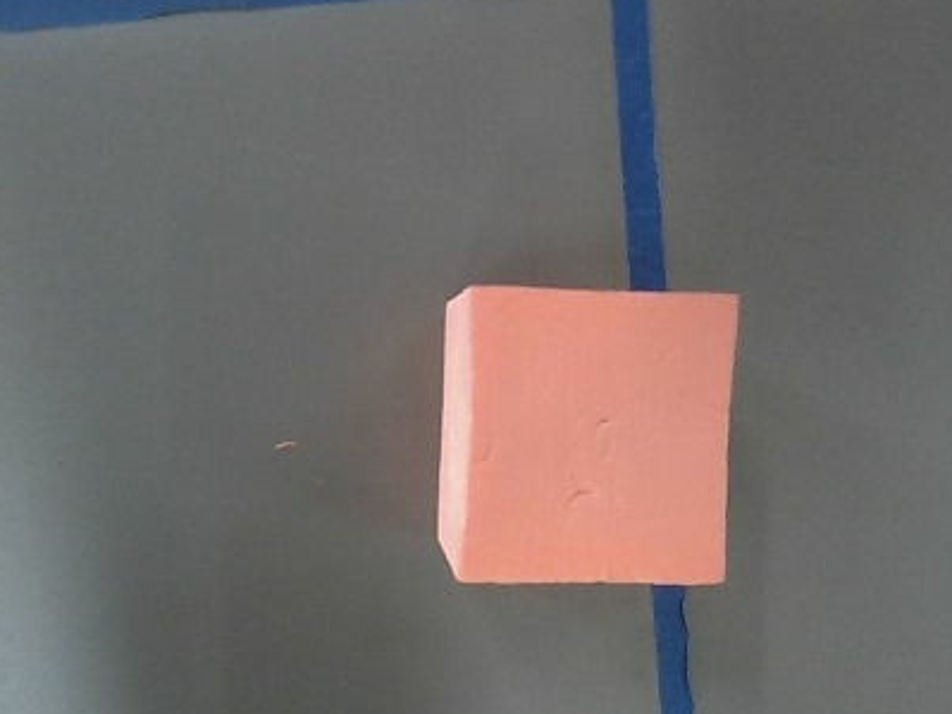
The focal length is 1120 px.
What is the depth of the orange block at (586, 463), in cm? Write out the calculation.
Physical size ≈ 6.1 cm
Edge pixels: (582, 580), (592, 292)
Size in the image = sqrt((592 - 582)^2 + (580 - 292)^2) = 288 px
Distance from the camera = focal length * physical size / size in the image = 1120 * 6.1 / 288 = 23.7 cm
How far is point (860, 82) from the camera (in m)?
0.292
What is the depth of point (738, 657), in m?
0.308
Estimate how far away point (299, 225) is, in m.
0.283
